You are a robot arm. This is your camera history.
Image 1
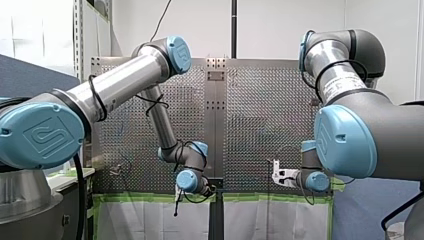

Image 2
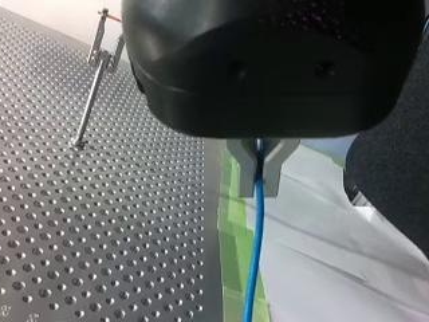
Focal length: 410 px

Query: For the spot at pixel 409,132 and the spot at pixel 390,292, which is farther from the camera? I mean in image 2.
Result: the spot at pixel 409,132
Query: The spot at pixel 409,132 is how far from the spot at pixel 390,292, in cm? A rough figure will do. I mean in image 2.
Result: about 36 centimetres
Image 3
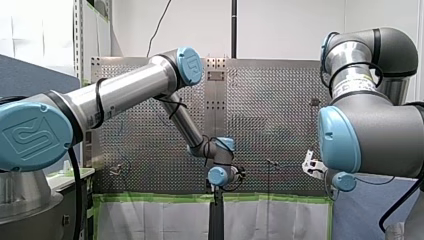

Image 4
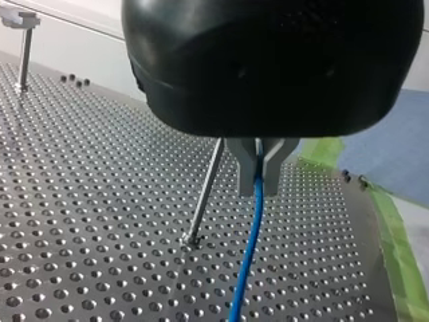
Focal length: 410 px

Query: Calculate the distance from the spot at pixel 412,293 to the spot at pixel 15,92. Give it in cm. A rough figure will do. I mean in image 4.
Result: about 58 centimetres
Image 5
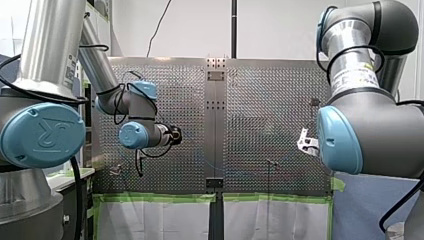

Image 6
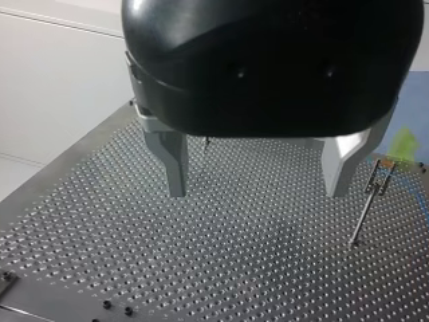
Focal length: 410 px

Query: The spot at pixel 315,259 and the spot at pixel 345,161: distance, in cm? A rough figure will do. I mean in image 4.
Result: about 56 centimetres
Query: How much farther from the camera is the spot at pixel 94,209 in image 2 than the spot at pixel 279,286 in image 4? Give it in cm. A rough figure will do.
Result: 8 centimetres
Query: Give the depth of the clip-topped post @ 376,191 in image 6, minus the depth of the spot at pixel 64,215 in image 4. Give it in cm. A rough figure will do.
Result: 31 centimetres
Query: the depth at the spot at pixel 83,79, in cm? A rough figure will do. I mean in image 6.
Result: about 170 centimetres
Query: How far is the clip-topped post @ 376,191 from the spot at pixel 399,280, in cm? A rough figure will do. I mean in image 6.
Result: about 15 centimetres
